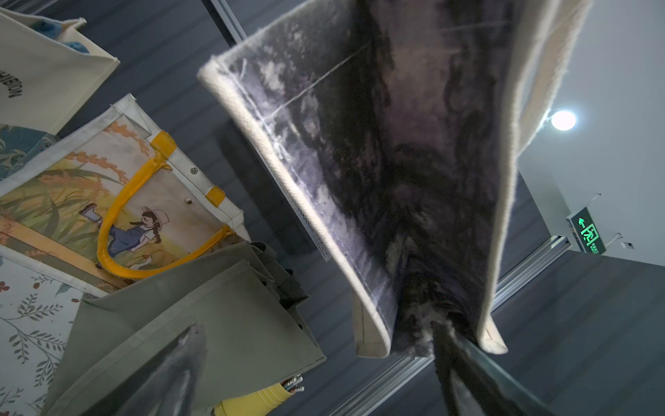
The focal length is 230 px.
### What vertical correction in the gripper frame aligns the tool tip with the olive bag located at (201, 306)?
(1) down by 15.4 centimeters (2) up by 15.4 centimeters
(1)

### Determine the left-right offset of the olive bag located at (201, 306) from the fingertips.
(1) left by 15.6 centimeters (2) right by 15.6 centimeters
(1)

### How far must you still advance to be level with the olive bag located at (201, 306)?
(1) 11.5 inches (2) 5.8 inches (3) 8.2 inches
(2)

